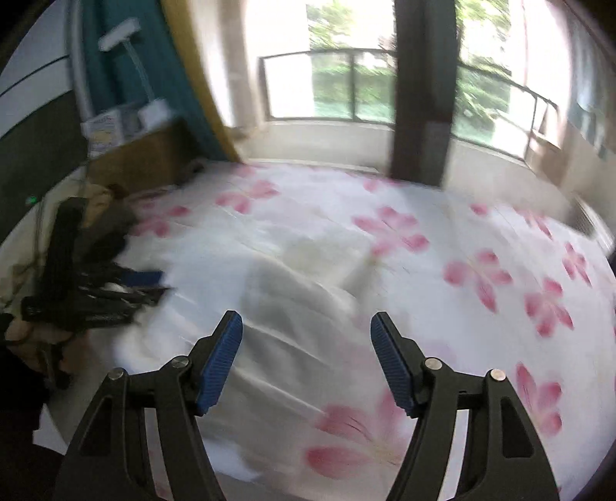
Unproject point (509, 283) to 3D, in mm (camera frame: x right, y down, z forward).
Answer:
(241, 33, 207)

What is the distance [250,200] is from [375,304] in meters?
0.260

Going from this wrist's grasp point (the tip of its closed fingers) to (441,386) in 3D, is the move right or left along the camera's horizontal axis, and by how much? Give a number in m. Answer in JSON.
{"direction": "right", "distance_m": 0.042}

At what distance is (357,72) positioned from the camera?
4.335 ft

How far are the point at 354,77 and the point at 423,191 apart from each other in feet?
5.115

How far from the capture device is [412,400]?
62 millimetres

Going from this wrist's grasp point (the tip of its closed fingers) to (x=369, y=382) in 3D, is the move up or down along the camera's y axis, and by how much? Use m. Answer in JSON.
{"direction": "down", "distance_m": 0.062}

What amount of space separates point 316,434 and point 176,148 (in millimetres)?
576

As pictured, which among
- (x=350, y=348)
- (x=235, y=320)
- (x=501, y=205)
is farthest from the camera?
(x=501, y=205)

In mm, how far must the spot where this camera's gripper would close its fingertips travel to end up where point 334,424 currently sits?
88

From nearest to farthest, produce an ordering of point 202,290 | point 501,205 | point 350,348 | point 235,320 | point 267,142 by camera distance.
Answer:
1. point 235,320
2. point 350,348
3. point 202,290
4. point 501,205
5. point 267,142

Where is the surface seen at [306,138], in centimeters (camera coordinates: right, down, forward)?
(-1.2, -92.1, 172.0)

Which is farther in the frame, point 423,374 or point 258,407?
point 258,407

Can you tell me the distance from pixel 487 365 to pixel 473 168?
5.572 feet

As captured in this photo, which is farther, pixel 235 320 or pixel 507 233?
pixel 507 233

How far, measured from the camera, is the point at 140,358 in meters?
0.178

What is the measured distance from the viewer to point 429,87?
298 mm

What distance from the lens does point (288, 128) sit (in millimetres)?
1709

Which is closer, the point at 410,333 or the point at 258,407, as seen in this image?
the point at 258,407

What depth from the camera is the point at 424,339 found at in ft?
0.599

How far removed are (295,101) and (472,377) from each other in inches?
81.03

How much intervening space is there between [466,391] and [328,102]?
196.8 centimetres

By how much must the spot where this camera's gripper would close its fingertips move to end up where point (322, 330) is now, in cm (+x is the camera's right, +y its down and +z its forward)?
(1.2, 2.8, 7.2)

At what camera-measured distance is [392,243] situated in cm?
27.6

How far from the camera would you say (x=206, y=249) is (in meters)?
0.289

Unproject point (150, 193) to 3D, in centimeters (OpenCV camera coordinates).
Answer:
(-34.3, -13.8, 42.6)

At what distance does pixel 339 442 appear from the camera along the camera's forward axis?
0.427ft
